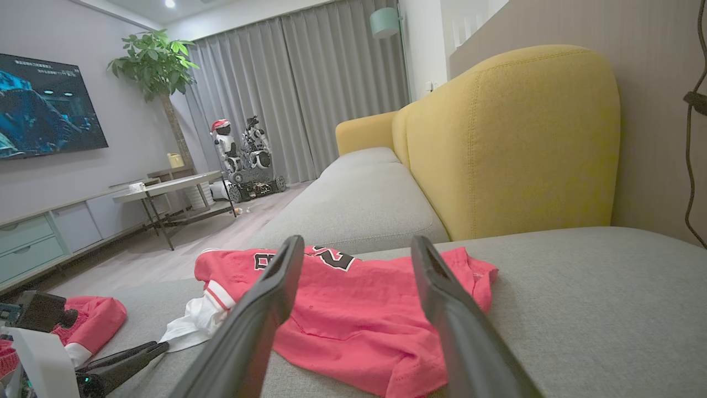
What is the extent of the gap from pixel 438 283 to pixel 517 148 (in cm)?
53.3

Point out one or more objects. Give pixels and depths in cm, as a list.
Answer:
- yellow backrest (514,137): 50.4 cm
- garment (354,309): 29.5 cm
- table (165,187): 192.7 cm

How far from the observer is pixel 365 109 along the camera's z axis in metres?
3.553

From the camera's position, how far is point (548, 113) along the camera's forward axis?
0.483m

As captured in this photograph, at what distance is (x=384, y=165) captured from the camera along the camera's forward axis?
1.562m

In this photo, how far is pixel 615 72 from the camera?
501mm

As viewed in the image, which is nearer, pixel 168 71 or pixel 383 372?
pixel 383 372

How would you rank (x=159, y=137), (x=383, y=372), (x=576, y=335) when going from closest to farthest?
1. (x=383, y=372)
2. (x=576, y=335)
3. (x=159, y=137)

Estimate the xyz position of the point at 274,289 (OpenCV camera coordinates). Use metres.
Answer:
(-0.024, 0.021, 0.082)

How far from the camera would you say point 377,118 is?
2790 mm

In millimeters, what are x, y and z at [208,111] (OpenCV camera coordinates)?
(-1989, -1500, 3689)

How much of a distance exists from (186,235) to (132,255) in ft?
1.301

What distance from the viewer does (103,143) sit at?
2.365 metres

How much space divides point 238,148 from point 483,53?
329.8 cm

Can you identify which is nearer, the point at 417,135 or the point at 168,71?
the point at 417,135

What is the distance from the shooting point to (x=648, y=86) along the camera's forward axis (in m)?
0.436

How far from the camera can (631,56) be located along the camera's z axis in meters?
0.462

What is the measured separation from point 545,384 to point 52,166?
3104mm
